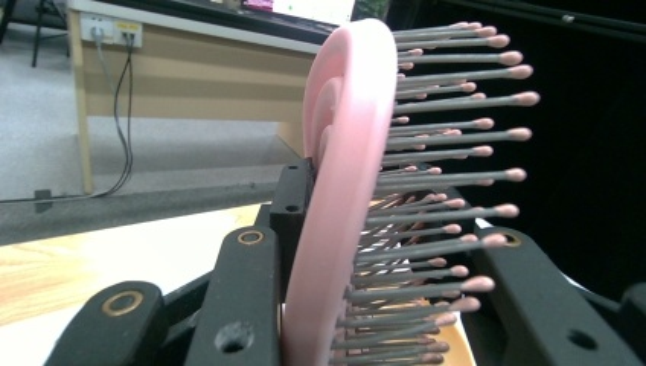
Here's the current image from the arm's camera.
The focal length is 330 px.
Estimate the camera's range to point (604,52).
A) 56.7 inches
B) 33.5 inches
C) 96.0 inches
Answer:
B)
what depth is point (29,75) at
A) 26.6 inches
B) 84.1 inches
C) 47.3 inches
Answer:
B)
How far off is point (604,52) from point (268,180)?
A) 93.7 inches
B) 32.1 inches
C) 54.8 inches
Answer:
C)
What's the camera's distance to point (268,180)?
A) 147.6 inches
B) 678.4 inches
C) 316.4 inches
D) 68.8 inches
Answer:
D)
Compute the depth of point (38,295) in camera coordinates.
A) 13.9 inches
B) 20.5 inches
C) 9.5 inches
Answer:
C)
